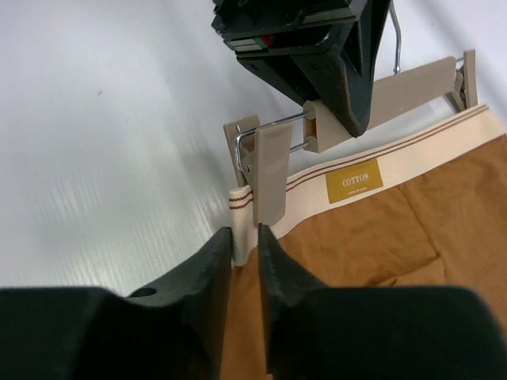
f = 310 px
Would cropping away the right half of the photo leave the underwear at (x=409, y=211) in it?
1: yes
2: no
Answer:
2: no
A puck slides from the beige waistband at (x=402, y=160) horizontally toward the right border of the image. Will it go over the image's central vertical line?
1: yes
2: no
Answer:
2: no
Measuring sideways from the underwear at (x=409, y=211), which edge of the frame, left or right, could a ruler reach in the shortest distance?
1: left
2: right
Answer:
2: right
